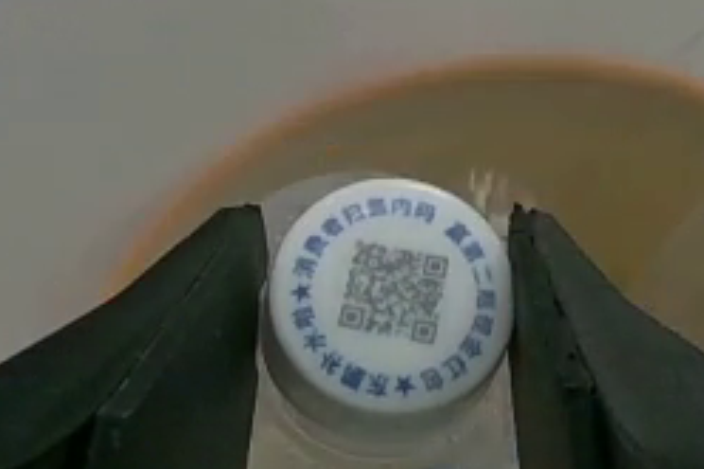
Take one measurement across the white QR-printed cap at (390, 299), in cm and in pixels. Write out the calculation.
Physical size ≈ 3.1 cm
Opposite edges: (367, 440), (411, 179)
Apparent size = √((411 − 367)² + (440 − 179)²) = 265 px
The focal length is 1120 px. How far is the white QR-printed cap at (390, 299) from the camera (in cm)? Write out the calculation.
Depth = focal length × physical size ÷ apparent size = 1120 × 3.1 ÷ 265 = 13.1 cm
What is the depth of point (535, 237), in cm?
13.0
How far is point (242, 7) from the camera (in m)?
0.38
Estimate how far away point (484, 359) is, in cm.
12.6
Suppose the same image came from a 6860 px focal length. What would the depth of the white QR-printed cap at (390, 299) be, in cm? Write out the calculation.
Depth = focal length × physical size ÷ apparent size = 6860 × 3.1 ÷ 265 = 80.2 cm
